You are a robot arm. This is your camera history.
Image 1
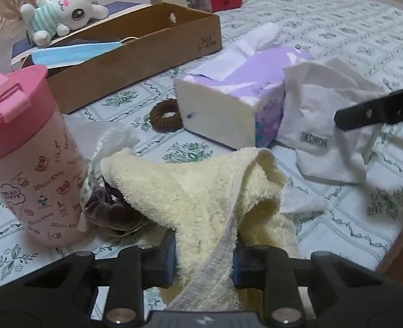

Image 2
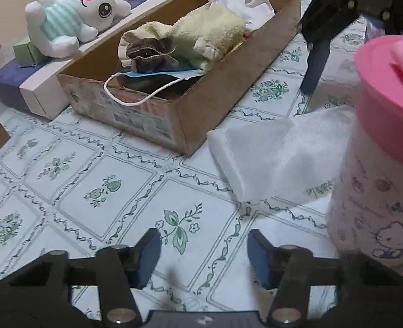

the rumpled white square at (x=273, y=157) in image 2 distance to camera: 0.242 m.
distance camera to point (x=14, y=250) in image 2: 0.225 m.
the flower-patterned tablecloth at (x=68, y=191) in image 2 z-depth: 0.264 m.
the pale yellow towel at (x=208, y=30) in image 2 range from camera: 0.281 m.
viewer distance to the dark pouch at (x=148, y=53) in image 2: 0.285 m.
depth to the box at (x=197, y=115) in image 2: 0.254 m.
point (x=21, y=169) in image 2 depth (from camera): 0.306 m.
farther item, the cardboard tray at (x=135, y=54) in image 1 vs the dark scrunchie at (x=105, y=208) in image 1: The cardboard tray.
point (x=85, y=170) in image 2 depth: 0.282 m.
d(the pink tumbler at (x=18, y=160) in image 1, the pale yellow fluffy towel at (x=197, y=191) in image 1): 0.123 m.
